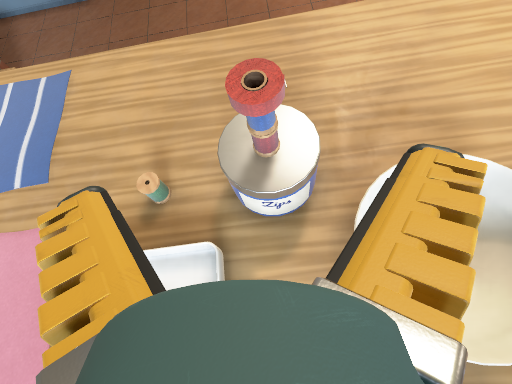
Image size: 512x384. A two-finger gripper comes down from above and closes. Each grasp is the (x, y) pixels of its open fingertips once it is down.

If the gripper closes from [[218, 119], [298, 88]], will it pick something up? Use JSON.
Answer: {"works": true}

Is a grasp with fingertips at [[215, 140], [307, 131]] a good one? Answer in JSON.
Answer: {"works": false, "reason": "slips"}

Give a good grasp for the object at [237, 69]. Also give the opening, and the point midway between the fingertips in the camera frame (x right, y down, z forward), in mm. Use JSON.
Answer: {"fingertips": [[221, 111], [297, 95]], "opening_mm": 72, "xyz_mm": [3, -82, 269]}

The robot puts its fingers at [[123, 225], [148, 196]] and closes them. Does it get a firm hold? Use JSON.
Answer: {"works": false, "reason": "finger_hits_object"}

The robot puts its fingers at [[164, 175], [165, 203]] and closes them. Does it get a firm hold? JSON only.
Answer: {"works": true}

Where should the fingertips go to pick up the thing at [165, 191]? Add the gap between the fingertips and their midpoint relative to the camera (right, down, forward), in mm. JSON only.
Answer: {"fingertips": [[144, 204], [170, 177]], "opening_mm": 53, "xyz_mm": [-144, -2, 421]}

